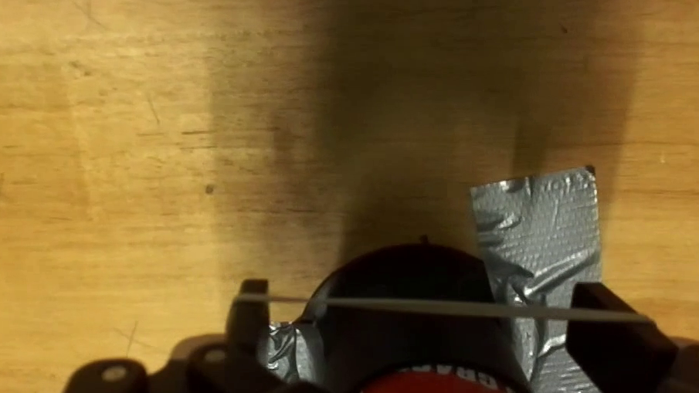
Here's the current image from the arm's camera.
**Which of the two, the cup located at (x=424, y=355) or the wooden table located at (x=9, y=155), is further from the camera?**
the wooden table

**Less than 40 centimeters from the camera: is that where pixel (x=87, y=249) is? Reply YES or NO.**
YES

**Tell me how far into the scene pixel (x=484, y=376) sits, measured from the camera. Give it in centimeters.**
roughly 17.9 centimeters

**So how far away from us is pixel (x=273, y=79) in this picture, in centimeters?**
roughly 21.9 centimeters

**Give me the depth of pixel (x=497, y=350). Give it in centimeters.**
roughly 19.4 centimeters

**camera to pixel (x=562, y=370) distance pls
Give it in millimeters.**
roughly 255 millimeters

